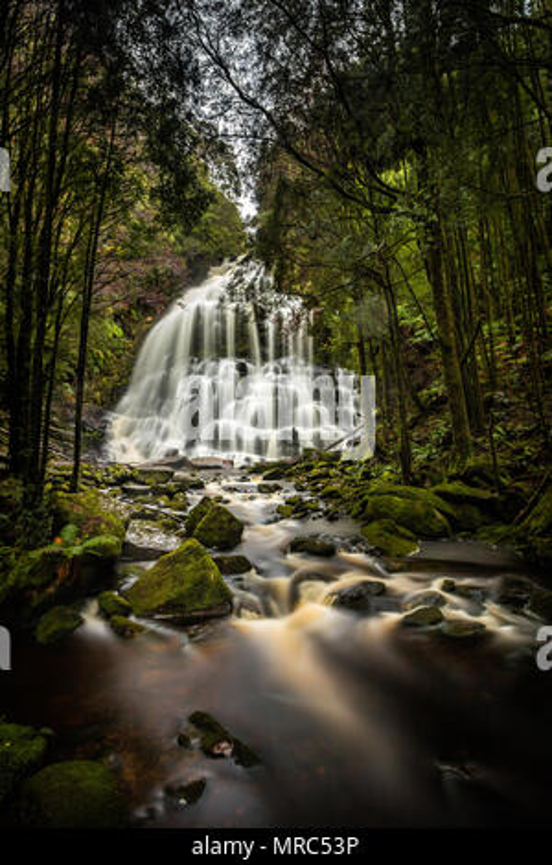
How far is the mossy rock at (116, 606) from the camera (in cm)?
378.1
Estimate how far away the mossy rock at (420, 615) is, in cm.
363.9
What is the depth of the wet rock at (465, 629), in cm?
340.8
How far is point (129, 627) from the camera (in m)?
3.512
